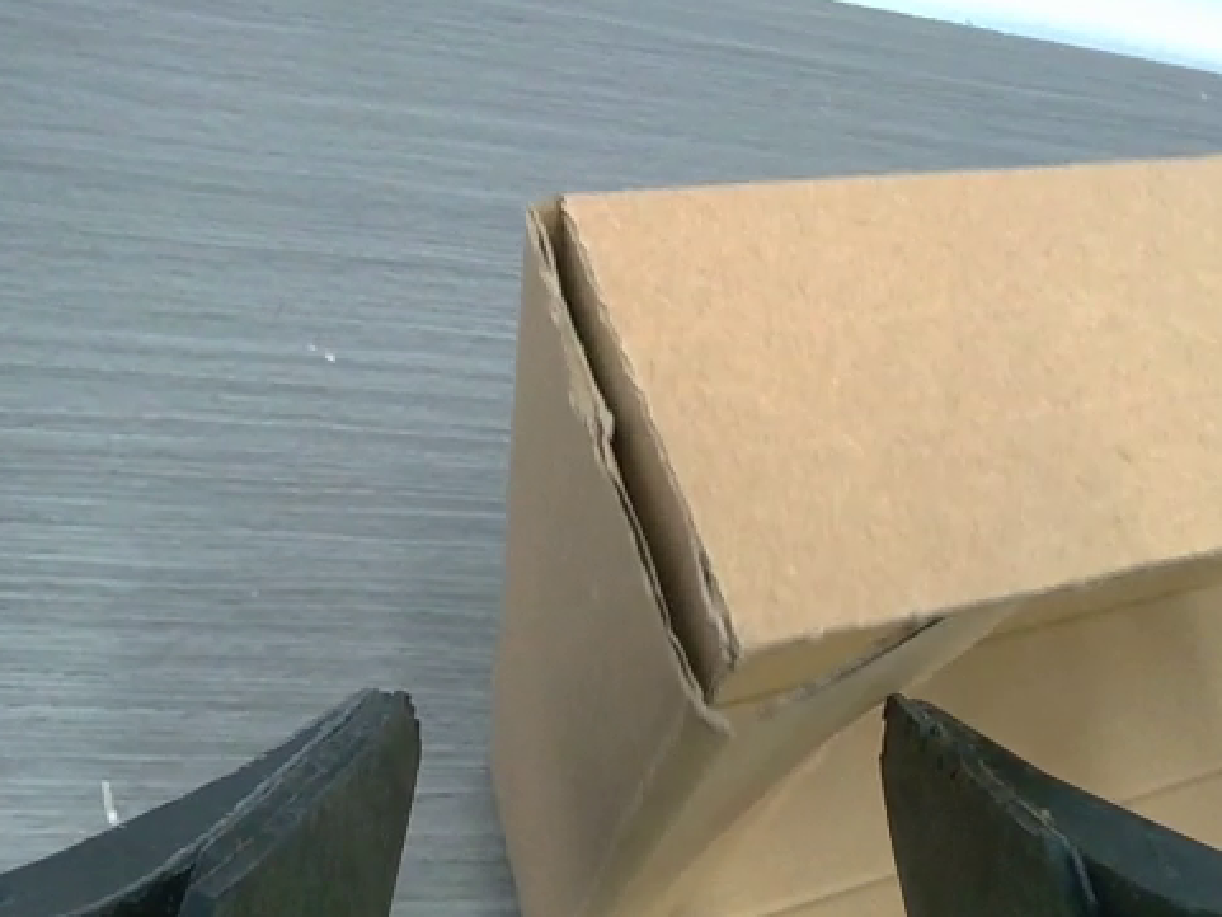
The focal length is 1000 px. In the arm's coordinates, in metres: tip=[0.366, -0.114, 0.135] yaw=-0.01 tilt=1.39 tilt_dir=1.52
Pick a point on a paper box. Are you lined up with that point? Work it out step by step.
Paper box: at (1065, 455)
Where the gripper would land if lowered straight down: (648, 724)
Gap right in the picture ~ 0.031 m
Gap up in the picture ~ 0.005 m
Picture right, in the arm's axes = (cos(yaw), sin(yaw)) = (cos(-0.01), sin(-0.01)) = (1.000, -0.010)
Picture up, in the arm's axes = (-sin(yaw), cos(yaw)) = (0.010, 1.000)
Move = gap right * picture right + gap up * picture up = 0.031 * (1.000, -0.010) + 0.005 * (0.010, 1.000) = (0.031, 0.005) m
Goal = tip + move = (0.366, -0.114) + (0.031, 0.005) = (0.397, -0.109) m
Length of the move = sqrt(0.031**2 + 0.005**2) = 0.031 m
Lined up (within 0.02 m)? 0.031 >= 0.02, so no
